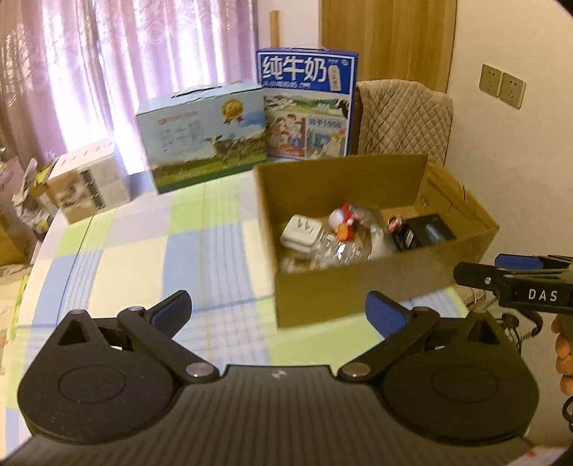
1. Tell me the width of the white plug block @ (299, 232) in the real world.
2.3 inches.
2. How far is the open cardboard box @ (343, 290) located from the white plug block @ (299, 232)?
5.9 inches.
